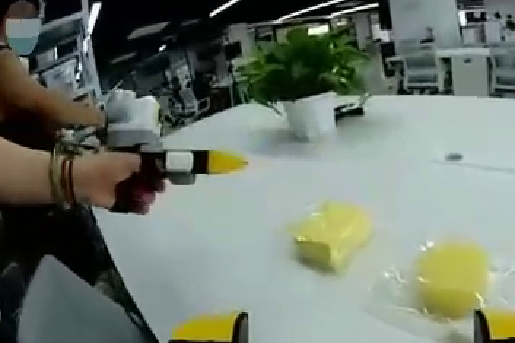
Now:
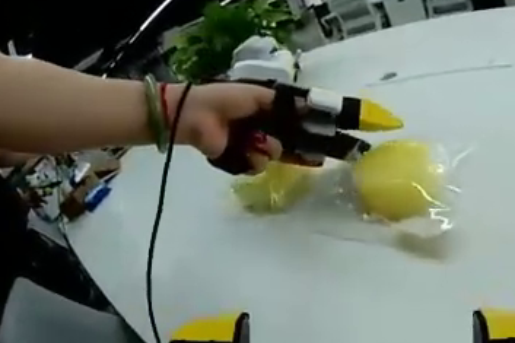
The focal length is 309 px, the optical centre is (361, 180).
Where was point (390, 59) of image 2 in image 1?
[453, 135]
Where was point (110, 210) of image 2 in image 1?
hidden
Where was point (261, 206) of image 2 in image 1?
[318, 263]
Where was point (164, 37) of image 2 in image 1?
[230, 29]
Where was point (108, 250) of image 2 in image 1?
[137, 239]
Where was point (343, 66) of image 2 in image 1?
[408, 127]
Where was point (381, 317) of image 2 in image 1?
out of view
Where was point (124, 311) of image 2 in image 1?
[149, 315]
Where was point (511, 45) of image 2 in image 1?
out of view
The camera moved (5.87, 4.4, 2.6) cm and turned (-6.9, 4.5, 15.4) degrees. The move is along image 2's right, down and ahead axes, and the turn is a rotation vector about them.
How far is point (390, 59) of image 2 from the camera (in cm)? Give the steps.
Same point in image 1: (453, 135)
Lens distortion: too large to triangulate
Depth by eye ≈ 71.7 cm
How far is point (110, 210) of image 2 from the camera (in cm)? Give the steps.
Same point in image 1: hidden, so can't triangulate
Depth by eye ≈ 69.4 cm
